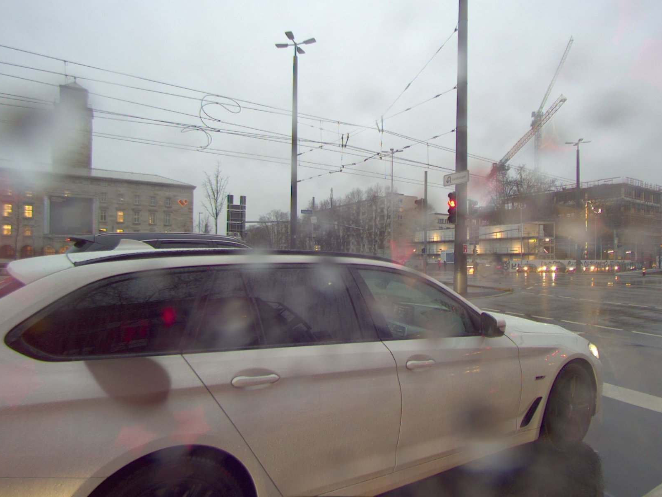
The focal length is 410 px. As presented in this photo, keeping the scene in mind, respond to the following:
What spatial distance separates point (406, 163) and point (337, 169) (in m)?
8.64

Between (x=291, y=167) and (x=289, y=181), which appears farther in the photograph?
(x=291, y=167)

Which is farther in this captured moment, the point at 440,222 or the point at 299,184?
the point at 299,184

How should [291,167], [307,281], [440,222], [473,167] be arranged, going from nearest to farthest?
[307,281] < [473,167] < [440,222] < [291,167]

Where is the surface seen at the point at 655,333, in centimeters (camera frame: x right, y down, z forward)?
(589, 149, 730)

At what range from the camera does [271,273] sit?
7.22ft

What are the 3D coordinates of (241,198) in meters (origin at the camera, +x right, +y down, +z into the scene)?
(-9.35, -5.05, 42.75)

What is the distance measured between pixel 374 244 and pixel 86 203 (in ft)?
116

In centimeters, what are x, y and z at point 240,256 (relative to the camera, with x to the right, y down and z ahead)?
(-47, 4, 212)

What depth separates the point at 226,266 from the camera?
2104mm

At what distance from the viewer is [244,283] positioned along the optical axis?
2.16 m

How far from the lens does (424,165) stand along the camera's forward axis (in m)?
14.9

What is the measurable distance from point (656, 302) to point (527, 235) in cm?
6931

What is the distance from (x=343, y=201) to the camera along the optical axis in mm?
23493

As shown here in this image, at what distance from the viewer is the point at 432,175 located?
597 inches

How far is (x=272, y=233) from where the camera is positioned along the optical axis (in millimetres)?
2274

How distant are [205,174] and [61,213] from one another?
114 ft

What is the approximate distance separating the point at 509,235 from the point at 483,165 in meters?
67.8

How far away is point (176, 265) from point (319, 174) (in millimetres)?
21561

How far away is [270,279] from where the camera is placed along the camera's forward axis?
7.27 feet

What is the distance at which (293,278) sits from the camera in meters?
2.27

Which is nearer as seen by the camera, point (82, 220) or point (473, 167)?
point (473, 167)

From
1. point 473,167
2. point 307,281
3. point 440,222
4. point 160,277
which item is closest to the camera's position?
point 160,277
